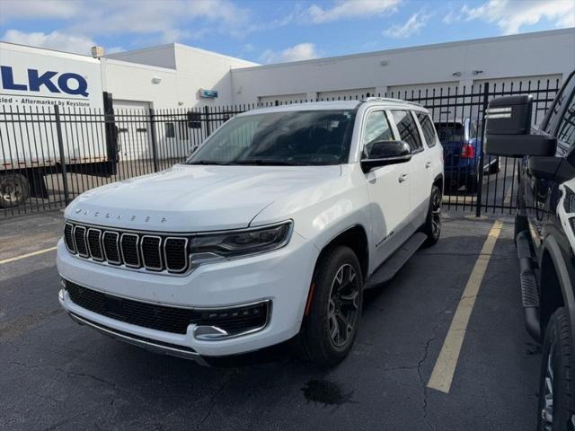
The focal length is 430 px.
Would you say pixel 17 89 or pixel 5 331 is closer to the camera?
pixel 5 331

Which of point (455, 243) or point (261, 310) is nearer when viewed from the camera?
point (261, 310)

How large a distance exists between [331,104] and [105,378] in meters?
3.08

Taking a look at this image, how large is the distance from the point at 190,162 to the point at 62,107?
8051mm

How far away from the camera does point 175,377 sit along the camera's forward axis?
3.07m

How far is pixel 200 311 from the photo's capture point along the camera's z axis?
234cm

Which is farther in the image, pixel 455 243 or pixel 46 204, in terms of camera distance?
pixel 46 204

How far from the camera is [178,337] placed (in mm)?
2408

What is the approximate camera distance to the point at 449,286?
465cm

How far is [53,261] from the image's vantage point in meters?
6.00

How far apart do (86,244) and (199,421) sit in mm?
1323

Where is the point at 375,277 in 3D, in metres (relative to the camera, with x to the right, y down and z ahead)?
(0.79, 0.56, 3.82)

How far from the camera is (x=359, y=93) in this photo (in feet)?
76.7

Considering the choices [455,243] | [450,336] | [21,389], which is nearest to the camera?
[21,389]

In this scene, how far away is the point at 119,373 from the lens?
10.3ft

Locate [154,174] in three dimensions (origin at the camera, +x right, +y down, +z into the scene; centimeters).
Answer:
(-117, -36, 377)

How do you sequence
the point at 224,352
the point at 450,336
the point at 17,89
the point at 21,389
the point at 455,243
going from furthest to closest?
the point at 17,89
the point at 455,243
the point at 450,336
the point at 21,389
the point at 224,352

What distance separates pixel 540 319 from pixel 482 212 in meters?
6.64

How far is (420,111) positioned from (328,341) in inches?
153

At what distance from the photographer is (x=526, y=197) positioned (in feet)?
13.4

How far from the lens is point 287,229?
8.15ft

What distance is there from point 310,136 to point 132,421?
257cm

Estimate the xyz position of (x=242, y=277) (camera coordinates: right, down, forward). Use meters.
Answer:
(-0.25, 0.33, 2.33)
